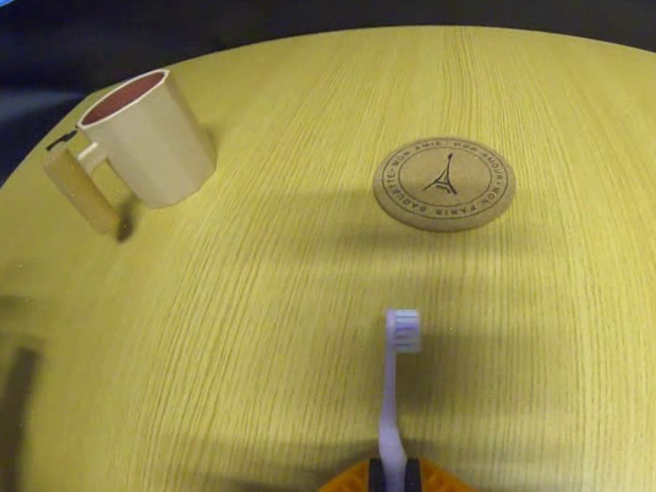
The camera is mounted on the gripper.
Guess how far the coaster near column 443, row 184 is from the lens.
0.253 m

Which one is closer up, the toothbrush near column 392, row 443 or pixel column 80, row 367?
the toothbrush near column 392, row 443

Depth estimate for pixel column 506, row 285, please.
0.197 m

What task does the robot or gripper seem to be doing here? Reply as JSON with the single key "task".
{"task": "moving a held toothbrush over a table, possibly to place it in a mug"}

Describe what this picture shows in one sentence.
A gripper with orange parts holds a pale toothbrush over a round wood-grain table with a round brown coaster bearing an Eiffel Tower design and a light-coloured mug with a reddish inside.

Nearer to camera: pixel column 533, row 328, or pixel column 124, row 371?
pixel column 533, row 328

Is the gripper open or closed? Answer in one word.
Closed

